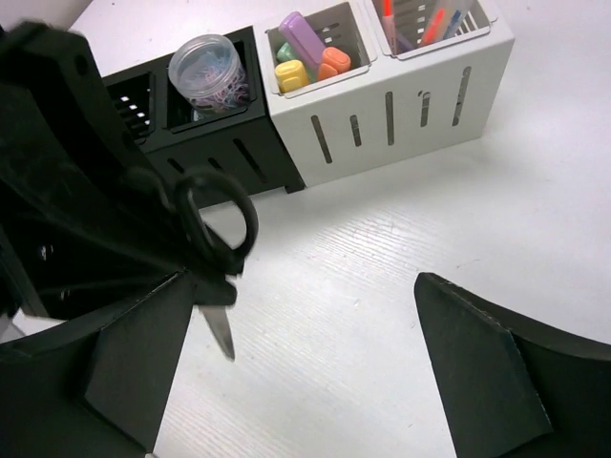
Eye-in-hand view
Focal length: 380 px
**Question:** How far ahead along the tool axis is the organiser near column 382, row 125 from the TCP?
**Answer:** 20.4 cm.

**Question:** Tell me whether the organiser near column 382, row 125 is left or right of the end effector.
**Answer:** Right.

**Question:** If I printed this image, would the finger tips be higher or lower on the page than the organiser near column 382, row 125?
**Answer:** Lower.

